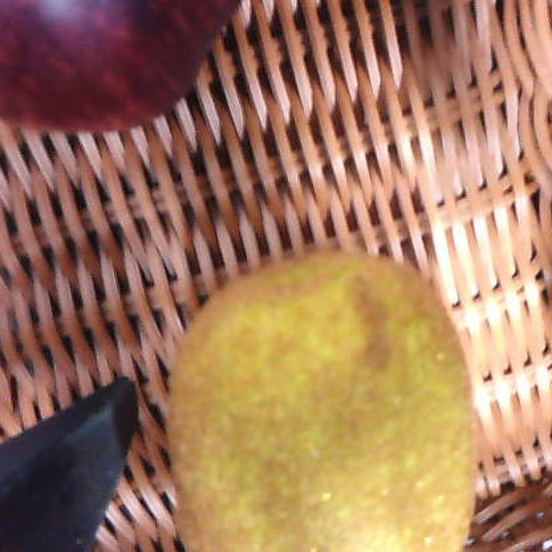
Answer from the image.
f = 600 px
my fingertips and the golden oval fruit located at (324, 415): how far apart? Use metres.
0.027 m.
